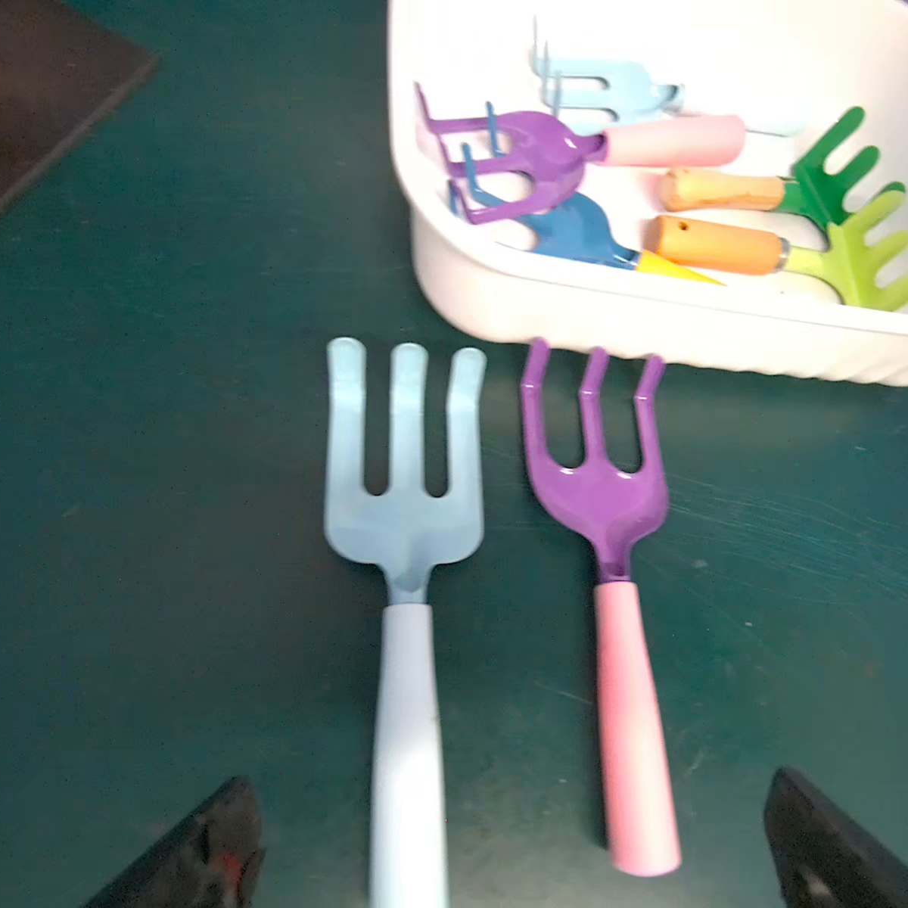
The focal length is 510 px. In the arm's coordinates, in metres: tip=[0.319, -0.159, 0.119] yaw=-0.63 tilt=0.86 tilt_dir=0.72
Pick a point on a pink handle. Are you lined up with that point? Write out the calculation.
Pink handle: pixel (635, 754)
Going straight down, the gripper lands at: (442, 725)
Gap right in the image ~ 0.070 m
Gap up in the image ~ -0.010 m
Image right, in the arm's axes = (cos(yaw), sin(yaw)) = (cos(-0.63), sin(-0.63)) = (0.808, -0.589)
Image up, in the arm's axes = (-sin(yaw), cos(yaw)) = (0.589, 0.808)
Move = gap right * image right + gap up * image up = 0.070 * (0.808, -0.589) + (-0.010) * (0.589, 0.808) = (0.051, -0.049) m
Goal = tip + move = (0.319, -0.159) + (0.051, -0.049) = (0.370, -0.208) m
Length of the move = sqrt(0.051**2 + (-0.049)**2) = 0.071 m
Lined up (within 0.02 m)? 0.071 >= 0.02, so no
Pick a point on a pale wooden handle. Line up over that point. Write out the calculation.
Pale wooden handle: pixel (690, 191)
Going straight down, the gripper lands at: (442, 725)
Gap right in the image ~ 0.123 m
Gap up in the image ~ 0.258 m
Image right, in the arm's axes = (cos(yaw), sin(yaw)) = (cos(-0.63), sin(-0.63)) = (0.808, -0.589)
Image up, in the arm's axes = (-sin(yaw), cos(yaw)) = (0.589, 0.808)
Move = gap right * image right + gap up * image up = 0.123 * (0.808, -0.589) + 0.258 * (0.589, 0.808) = (0.251, 0.136) m
Goal = tip + move = (0.319, -0.159) + (0.251, 0.136) = (0.570, -0.023) m
Length of the move = sqrt(0.251**2 + 0.136**2) = 0.285 m
Already lined up (within 0.02 m)? 0.285 >= 0.02, so no
